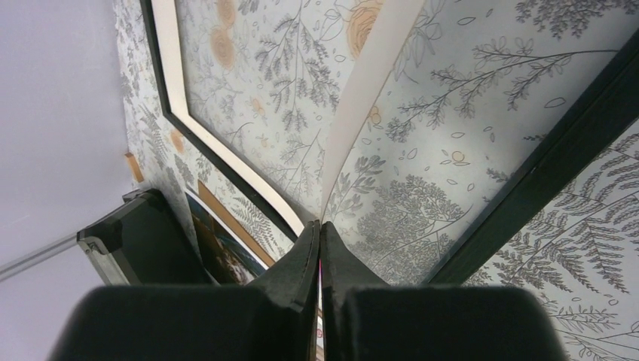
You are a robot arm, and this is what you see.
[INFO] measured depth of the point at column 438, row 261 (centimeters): 25.2
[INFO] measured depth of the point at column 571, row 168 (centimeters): 14.8
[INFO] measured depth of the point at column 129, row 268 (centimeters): 54.0
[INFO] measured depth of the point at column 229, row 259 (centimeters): 61.8
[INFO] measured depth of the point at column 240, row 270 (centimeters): 60.6
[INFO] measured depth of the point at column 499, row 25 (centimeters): 15.4
